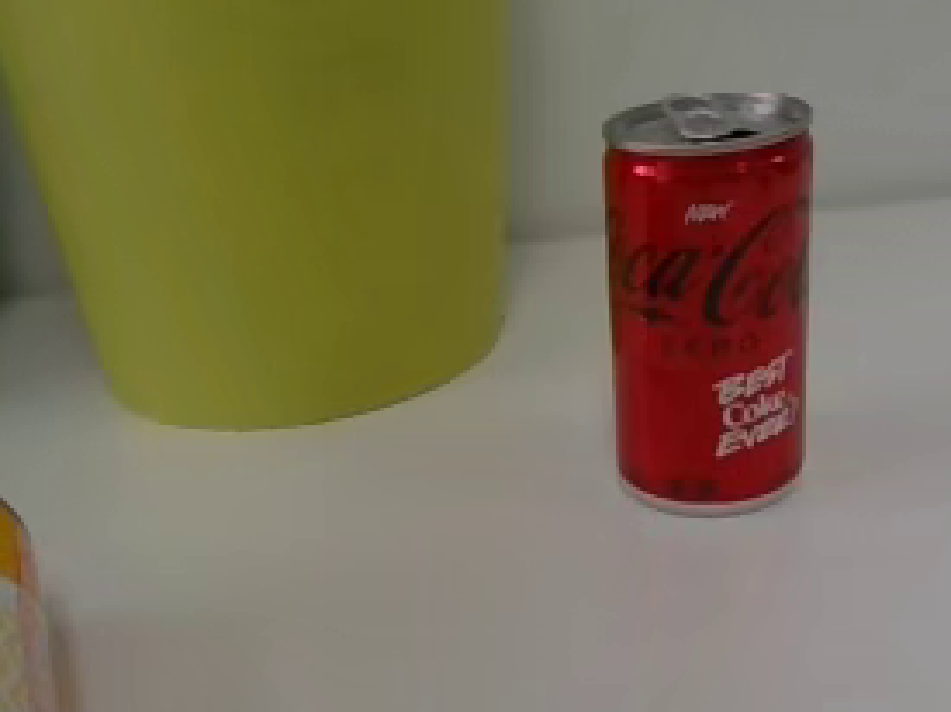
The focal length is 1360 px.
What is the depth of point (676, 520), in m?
0.381
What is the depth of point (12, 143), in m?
0.593
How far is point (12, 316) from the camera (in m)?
0.618
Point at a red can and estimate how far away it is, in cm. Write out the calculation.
Location: (707, 233)
Edges: (708, 95), (708, 513)
Apparent size = 513 − 95 = 418 px
True size ≈ 11.2 cm
Depth = focal length × true size ÷ apparent size = 1360 × 11.2 ÷ 418 = 36.4 cm
